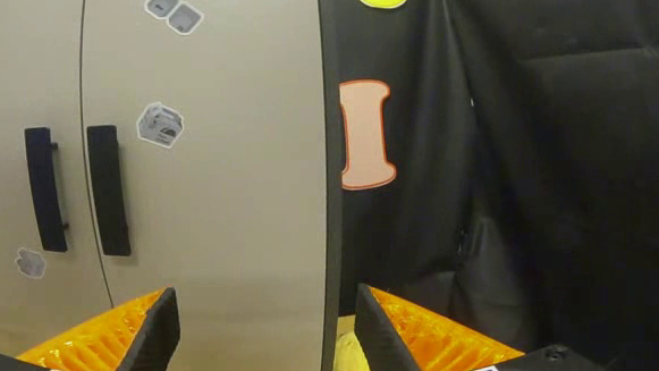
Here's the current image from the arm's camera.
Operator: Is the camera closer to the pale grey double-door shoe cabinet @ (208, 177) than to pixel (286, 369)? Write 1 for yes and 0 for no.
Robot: 1
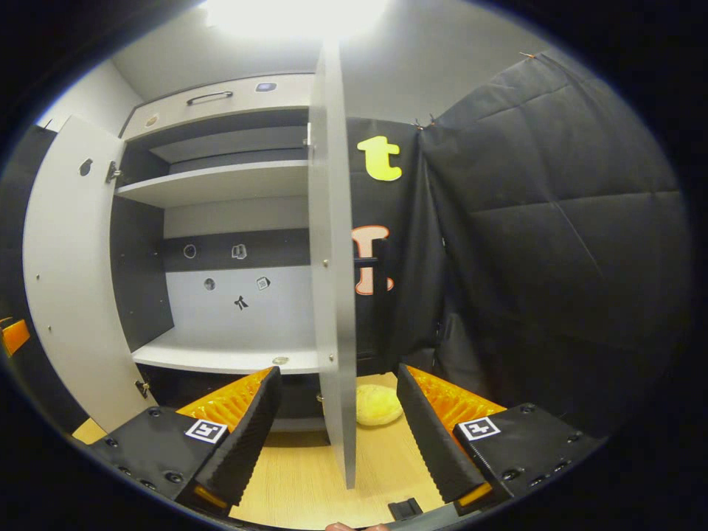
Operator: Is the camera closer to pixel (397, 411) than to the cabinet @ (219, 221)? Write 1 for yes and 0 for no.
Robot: 0
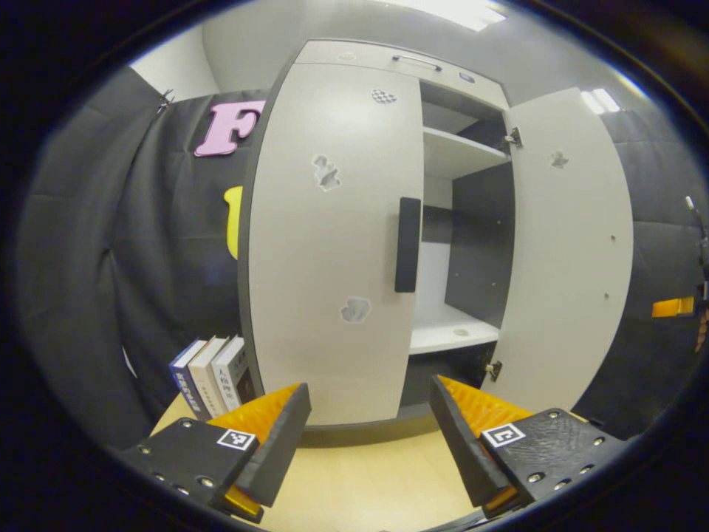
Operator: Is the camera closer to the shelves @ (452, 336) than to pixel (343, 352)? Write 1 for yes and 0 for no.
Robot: 0
